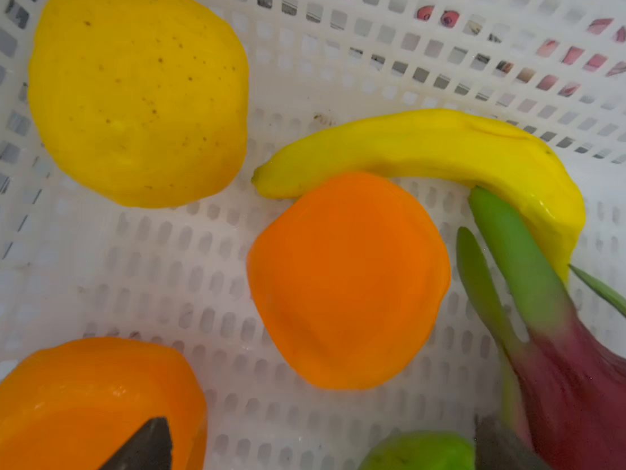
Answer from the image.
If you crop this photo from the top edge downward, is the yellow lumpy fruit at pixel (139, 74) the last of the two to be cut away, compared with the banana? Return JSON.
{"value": "no"}
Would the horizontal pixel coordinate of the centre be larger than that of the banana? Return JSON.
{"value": "no"}
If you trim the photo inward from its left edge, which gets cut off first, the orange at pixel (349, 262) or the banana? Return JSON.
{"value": "the orange"}
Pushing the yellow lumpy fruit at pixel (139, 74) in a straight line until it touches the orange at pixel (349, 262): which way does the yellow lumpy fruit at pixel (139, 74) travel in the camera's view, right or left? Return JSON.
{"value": "right"}
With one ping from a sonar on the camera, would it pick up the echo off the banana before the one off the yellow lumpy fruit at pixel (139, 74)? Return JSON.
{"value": "no"}
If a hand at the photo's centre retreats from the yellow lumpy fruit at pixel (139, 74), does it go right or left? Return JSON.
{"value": "right"}
